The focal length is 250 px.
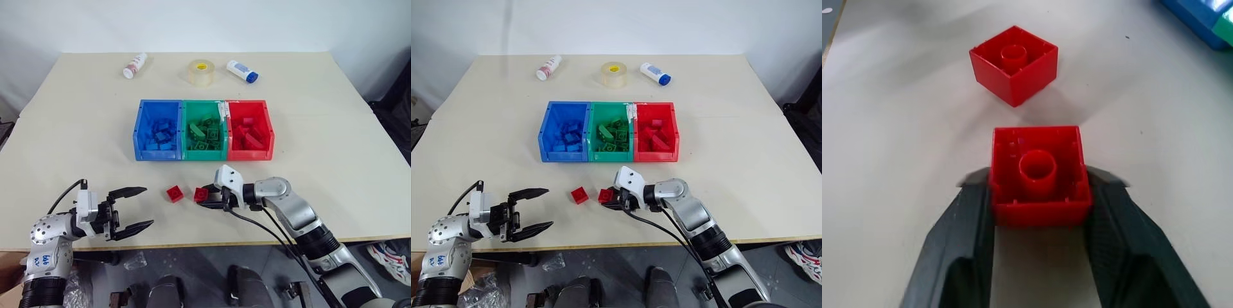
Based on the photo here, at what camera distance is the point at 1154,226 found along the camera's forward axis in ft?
0.214

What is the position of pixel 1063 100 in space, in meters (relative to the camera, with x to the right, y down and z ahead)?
(0.021, -0.028, 0.134)

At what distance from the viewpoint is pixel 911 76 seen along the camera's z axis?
0.155 metres

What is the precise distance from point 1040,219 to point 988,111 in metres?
0.072

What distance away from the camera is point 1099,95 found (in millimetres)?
133

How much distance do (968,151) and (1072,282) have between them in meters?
0.072

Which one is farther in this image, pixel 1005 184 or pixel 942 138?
pixel 942 138

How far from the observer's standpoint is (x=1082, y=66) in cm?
14.8

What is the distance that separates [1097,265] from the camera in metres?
0.073

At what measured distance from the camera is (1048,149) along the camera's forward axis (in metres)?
0.096

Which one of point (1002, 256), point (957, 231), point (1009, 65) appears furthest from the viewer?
point (1009, 65)

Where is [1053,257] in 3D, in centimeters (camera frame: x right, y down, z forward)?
(1.0, 3.5, 8.5)

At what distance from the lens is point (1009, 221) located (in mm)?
85

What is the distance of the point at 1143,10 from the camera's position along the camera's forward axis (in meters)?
0.180

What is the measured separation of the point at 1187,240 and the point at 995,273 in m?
0.069

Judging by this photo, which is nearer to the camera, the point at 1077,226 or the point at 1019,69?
the point at 1077,226

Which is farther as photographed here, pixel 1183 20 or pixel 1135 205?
pixel 1183 20

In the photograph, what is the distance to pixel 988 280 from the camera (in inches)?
2.82

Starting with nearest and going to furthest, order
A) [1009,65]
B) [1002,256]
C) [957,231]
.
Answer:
1. [957,231]
2. [1002,256]
3. [1009,65]

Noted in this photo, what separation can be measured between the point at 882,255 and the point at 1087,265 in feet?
0.242

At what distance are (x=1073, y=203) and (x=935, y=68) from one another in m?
0.129

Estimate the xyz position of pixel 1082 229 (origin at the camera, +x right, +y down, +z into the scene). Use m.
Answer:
(0.021, 0.027, 0.090)

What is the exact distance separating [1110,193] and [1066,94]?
0.255 feet
